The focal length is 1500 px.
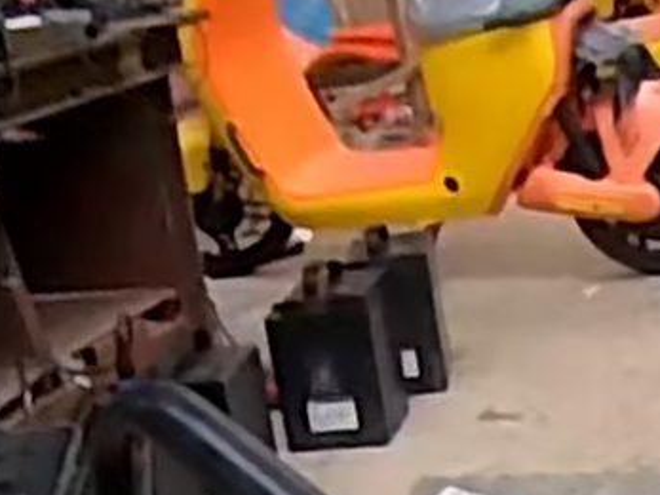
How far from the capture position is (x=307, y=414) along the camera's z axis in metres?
2.435

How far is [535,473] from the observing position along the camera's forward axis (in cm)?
225.7

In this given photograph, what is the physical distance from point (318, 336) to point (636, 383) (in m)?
0.551

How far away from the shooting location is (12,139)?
2.523 m

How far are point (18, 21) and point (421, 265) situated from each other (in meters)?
0.803

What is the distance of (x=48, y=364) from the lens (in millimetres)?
2360

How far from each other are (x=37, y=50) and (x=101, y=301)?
464mm

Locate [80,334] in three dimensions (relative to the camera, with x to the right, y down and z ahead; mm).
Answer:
(-427, 150, 2634)

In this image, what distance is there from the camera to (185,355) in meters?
2.180

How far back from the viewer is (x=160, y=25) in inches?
108.98

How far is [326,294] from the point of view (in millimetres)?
2435

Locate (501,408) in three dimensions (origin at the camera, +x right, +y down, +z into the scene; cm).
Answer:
(28.8, 27.1, 250.4)

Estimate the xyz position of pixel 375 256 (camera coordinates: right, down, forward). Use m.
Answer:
(0.080, 0.015, 2.604)

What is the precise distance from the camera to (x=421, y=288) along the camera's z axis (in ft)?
8.899

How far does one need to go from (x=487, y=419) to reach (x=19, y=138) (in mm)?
905

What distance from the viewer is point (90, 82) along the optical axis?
254.5 centimetres

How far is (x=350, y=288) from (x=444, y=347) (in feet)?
1.208

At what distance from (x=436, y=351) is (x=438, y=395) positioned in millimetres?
139
